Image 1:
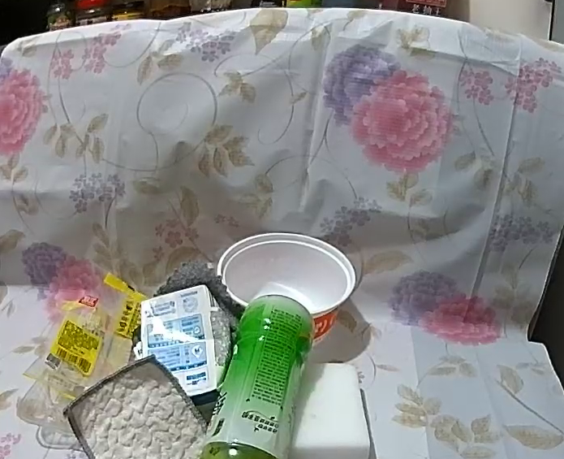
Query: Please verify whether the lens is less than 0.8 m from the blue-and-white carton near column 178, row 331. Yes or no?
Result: Yes.
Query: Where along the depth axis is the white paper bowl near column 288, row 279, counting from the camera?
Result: 0.580 m.
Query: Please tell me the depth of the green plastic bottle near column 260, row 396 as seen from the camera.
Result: 0.357 m.
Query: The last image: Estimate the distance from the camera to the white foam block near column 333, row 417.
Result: 0.388 m.
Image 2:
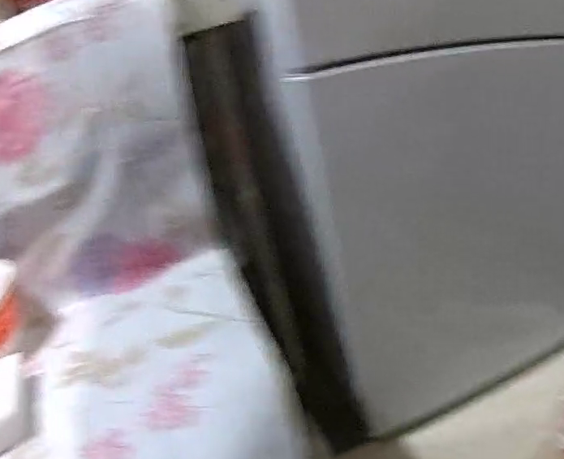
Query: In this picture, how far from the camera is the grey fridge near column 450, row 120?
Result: 0.602 m.
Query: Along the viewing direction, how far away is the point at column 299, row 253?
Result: 0.744 m.
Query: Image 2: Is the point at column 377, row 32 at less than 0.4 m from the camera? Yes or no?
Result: No.
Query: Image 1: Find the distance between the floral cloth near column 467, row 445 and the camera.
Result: 0.384 m.
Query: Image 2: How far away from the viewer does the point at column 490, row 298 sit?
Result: 0.734 m.
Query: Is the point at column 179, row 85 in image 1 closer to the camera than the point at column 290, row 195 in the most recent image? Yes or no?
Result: Yes.
